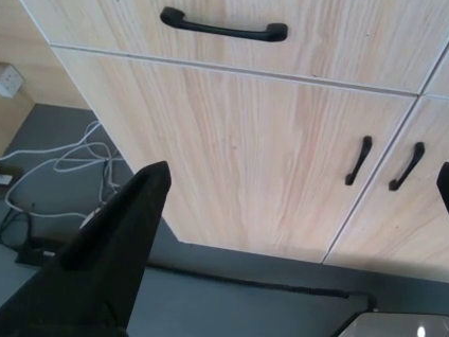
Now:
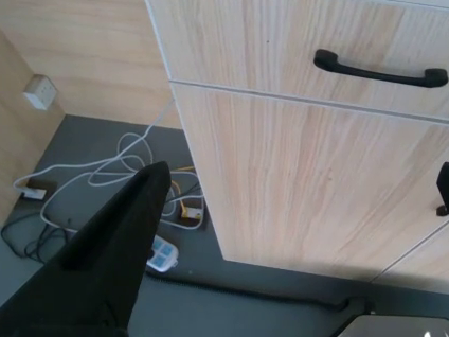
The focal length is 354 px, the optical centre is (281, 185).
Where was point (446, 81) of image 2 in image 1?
[286, 34]
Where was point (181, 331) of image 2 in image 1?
[135, 310]
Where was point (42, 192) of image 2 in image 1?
[9, 178]
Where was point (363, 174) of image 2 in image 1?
[262, 141]
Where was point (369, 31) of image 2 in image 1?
out of view
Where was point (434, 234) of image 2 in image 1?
[356, 207]
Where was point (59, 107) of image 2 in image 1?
[28, 96]
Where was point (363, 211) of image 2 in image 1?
[280, 182]
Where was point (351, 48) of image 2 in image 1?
[192, 4]
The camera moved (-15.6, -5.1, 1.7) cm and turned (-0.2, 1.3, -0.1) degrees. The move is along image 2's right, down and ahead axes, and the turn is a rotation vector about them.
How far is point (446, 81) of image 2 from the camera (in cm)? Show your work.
Match in image 1: (286, 34)
Lens distortion: small
With the camera's turn undone = (286, 34) rotated by (0.2, -1.3, 0.1) degrees = (278, 33)
Shift in x = 278 - 446 = -168 px
Pixels from centre = 278 - 281 = -3 px
Depth = (focal length * move right - pixels from centre * move ahead) / shift = (354 * (-15.6) - (-3) * 1.7) / (-168) = (-5522.4 - (-5.1)) / (-168) = -5517.3 / (-168) = 32.8 cm
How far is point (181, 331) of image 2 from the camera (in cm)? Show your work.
Match in image 1: (135, 310)
Lens distortion: small
With the camera's turn undone = (135, 310) rotated by (0.2, -1.3, 0.1) degrees = (125, 310)
Shift in x = 125 - 181 = -56 px
Pixels from centre = 125 - 281 = -156 px
Depth = (focal length * move right - pixels from centre * move ahead) / shift = (354 * (-15.6) - (-156) * 1.7) / (-56) = (-5522.4 - (-265.2)) / (-56) = -5257.2 / (-56) = 93.9 cm
